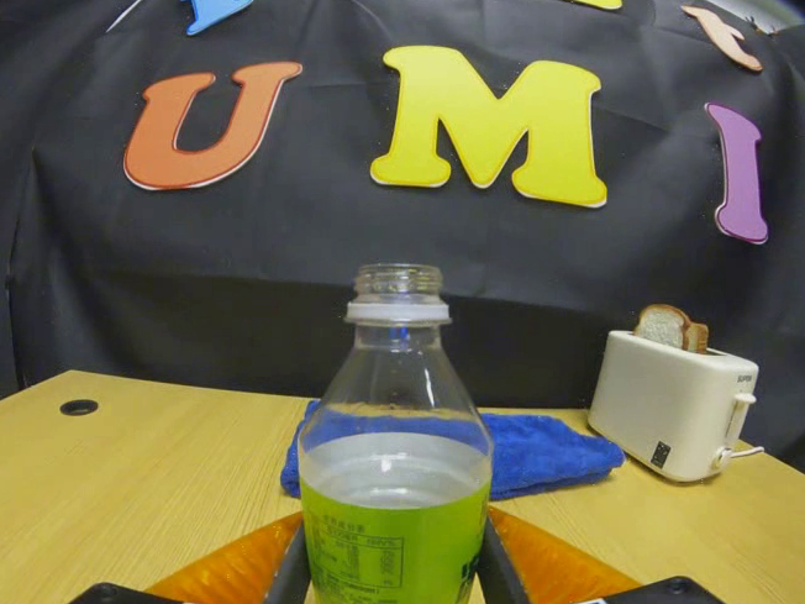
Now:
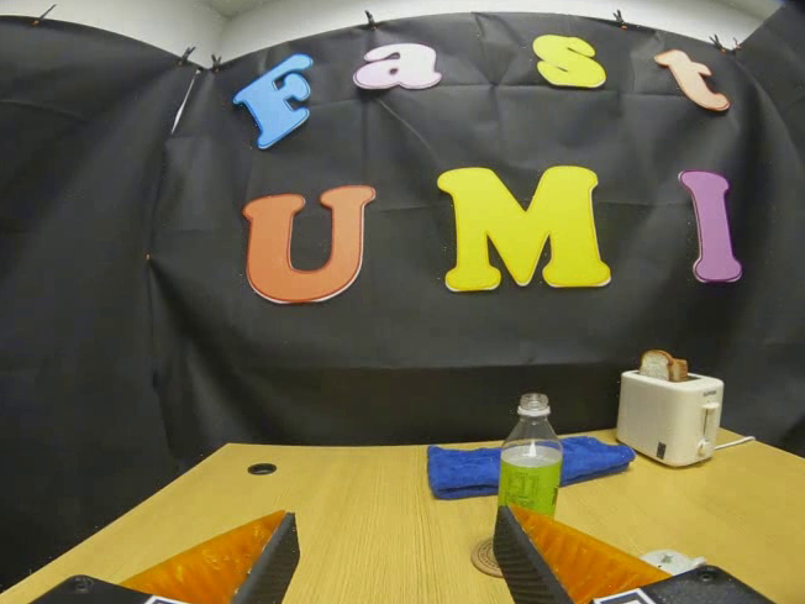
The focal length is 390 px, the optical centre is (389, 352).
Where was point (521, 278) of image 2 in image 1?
[480, 178]
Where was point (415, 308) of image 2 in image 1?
[323, 202]
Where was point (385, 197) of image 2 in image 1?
[314, 73]
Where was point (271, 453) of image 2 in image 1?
[106, 388]
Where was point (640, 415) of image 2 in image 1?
[631, 396]
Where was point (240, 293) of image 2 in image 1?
[110, 180]
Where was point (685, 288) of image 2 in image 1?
[703, 235]
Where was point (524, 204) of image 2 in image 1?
[497, 91]
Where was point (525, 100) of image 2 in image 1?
[518, 2]
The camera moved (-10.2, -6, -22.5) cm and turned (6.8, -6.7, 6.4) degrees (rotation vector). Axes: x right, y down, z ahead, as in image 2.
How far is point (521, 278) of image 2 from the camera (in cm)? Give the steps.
Same point in image 1: (480, 178)
Lens distortion: too large to triangulate
Estimated depth ≈ 68.4 cm
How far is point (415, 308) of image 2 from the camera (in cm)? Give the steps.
Same point in image 1: (323, 202)
Lens distortion: too large to triangulate
Estimated depth ≈ 71.2 cm
